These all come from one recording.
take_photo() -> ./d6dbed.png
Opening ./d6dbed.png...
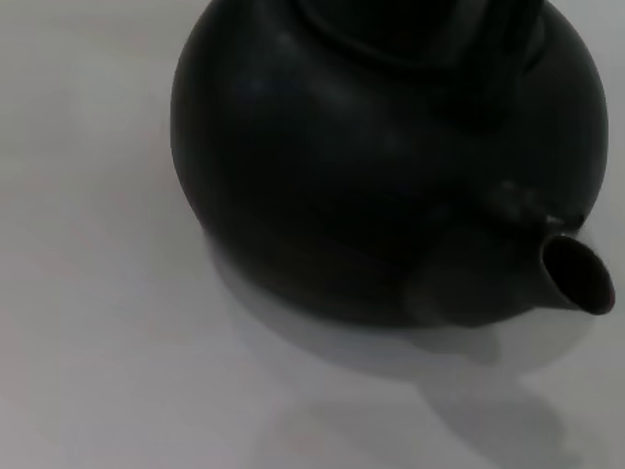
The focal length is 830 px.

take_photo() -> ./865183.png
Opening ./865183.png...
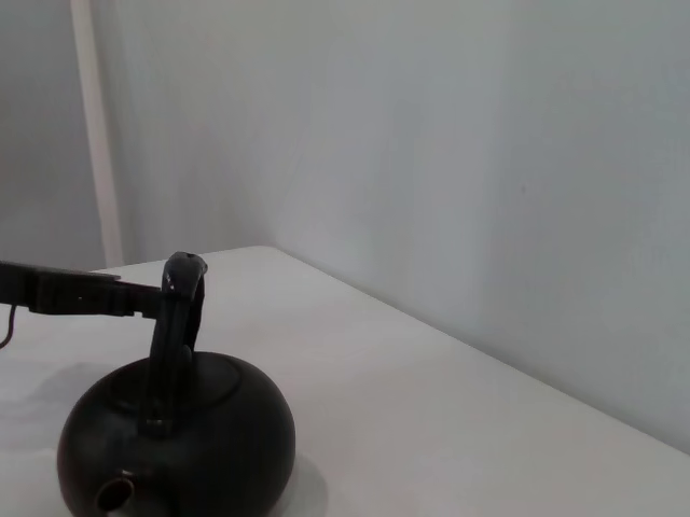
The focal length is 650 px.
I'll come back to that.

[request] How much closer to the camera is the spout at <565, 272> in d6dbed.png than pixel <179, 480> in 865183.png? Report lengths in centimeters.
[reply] 15.4
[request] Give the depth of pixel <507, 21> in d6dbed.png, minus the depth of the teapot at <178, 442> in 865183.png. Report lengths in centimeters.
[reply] -14.1
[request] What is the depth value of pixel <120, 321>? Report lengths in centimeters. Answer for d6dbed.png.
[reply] 24.0
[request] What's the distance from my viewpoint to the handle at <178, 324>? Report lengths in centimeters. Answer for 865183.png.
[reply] 34.5
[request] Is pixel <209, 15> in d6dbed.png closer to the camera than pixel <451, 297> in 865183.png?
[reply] Yes.
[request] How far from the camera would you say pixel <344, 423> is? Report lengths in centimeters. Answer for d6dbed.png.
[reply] 22.6
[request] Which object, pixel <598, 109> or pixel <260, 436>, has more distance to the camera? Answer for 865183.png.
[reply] pixel <598, 109>
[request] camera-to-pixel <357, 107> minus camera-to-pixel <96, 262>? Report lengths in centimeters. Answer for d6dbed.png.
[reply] -5.4
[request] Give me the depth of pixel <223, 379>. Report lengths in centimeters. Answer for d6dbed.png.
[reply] 23.1
